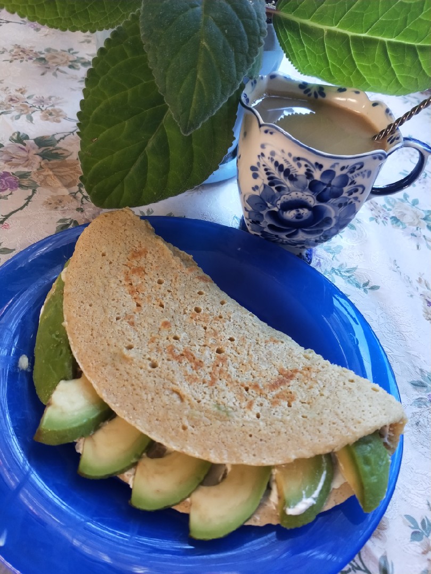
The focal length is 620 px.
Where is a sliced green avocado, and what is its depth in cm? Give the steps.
Pixel: (52, 345)
Endpoints: (45, 404), (67, 262)
Size in the image = √((67 - 45)² + (404 - 262)²) = 144 px
Real size ≈ 7.9 cm
Depth = focal length × real size / size in the image = 620 × 7.9 / 144 = 34.0 cm
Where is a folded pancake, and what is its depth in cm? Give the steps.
Pixel: (203, 359)
Endpoints: (65, 273), (392, 450)
Size in the image = √((392 - 65)² + (450 - 273)²) = 372 px
Real size ≈ 20.3 cm
Depth = focal length × real size / size in the image = 620 × 20.3 / 372 = 33.8 cm
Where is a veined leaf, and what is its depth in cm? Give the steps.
Pixel: (140, 131)
Endpoints: (100, 48), (173, 194)
Size in the image = √((173 - 100)² + (194 - 48)²) = 163 px
Real size ≈ 9.9 cm
Depth = focal length × real size / size in the image = 620 × 9.9 / 163 = 37.7 cm
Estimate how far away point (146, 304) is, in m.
0.358
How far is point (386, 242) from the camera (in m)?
0.468
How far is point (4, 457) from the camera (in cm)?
30.8
